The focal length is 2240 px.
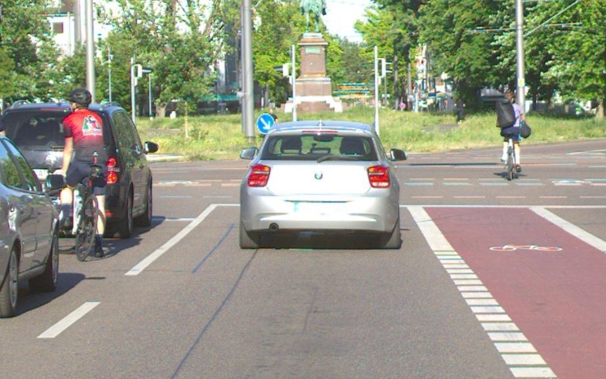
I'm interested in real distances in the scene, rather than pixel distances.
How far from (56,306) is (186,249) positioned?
7288 mm

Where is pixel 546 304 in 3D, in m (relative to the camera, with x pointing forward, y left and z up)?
(17.86, -1.95, -0.91)

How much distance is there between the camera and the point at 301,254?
78.9 ft

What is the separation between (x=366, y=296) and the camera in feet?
61.2

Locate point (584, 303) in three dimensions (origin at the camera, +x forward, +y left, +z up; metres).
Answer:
(18.01, -2.27, -0.91)

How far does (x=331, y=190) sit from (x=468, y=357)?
31.1 feet

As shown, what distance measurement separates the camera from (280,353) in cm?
1448

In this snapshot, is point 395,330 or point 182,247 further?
point 182,247

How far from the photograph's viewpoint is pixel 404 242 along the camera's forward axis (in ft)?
78.3

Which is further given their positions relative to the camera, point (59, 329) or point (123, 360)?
point (59, 329)

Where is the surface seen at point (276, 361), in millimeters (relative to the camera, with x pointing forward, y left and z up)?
(13792, 160, -1046)

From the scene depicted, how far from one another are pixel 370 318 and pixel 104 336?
224 cm

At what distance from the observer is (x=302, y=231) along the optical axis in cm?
2360

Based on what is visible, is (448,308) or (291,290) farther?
(291,290)

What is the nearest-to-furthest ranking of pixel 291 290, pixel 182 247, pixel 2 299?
pixel 2 299 < pixel 291 290 < pixel 182 247

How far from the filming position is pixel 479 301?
59.3 feet

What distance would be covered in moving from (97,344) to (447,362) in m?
2.52

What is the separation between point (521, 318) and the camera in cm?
1659

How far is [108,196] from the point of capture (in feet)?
76.3

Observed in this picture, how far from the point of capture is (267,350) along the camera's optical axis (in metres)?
14.5

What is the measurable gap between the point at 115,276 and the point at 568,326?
6.12 m

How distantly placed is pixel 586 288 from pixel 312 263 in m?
4.02

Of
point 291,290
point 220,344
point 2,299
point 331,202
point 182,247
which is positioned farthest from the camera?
point 182,247
